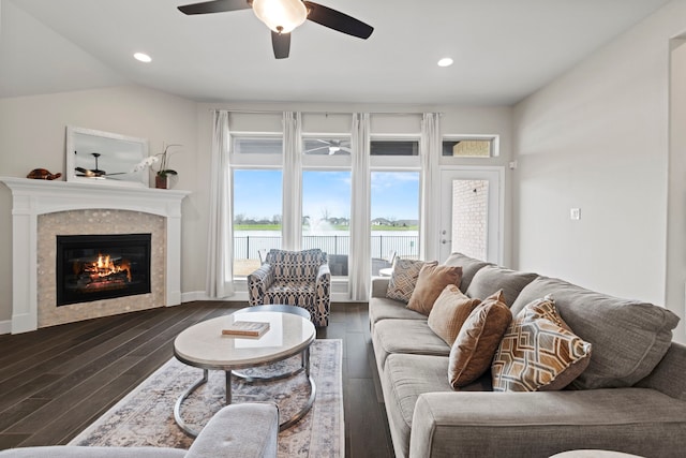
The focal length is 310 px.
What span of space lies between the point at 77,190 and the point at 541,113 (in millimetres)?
5803

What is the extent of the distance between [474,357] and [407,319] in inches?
41.3

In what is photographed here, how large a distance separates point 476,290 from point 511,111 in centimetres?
368

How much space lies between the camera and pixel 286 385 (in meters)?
2.25

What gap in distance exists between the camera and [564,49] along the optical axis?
3.12 metres

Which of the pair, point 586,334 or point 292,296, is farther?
point 292,296

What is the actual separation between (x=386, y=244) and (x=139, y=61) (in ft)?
12.7

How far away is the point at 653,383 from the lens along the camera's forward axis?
45.3 inches

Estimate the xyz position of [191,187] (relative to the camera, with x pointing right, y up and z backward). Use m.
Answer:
(-2.24, 0.62, -4.52)

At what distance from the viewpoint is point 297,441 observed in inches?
66.2

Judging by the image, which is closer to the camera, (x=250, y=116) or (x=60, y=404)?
(x=60, y=404)

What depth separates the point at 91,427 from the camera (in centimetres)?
179

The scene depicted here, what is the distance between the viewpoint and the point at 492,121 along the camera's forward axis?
183 inches

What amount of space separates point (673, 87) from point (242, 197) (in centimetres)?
479

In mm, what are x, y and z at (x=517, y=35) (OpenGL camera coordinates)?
(1641, 1818, -2879)

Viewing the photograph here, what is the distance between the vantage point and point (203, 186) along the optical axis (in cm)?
457

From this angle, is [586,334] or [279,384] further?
[279,384]

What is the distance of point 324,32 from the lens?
2846 mm

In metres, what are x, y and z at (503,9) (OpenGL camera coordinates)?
(1.32, 1.81, -2.51)

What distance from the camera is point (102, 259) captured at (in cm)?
389

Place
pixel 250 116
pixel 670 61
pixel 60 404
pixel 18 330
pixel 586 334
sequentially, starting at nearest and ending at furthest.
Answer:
pixel 586 334 → pixel 60 404 → pixel 670 61 → pixel 18 330 → pixel 250 116

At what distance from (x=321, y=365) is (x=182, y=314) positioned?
7.51 feet

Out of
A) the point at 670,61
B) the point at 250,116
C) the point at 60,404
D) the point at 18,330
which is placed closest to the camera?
the point at 60,404
